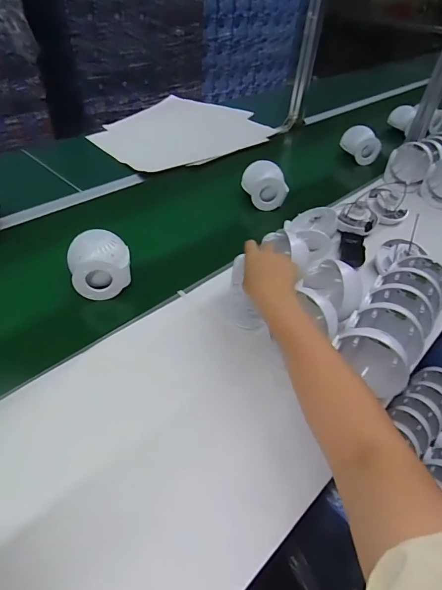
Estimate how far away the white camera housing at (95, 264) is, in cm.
69.1
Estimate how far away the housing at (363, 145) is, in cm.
124.7
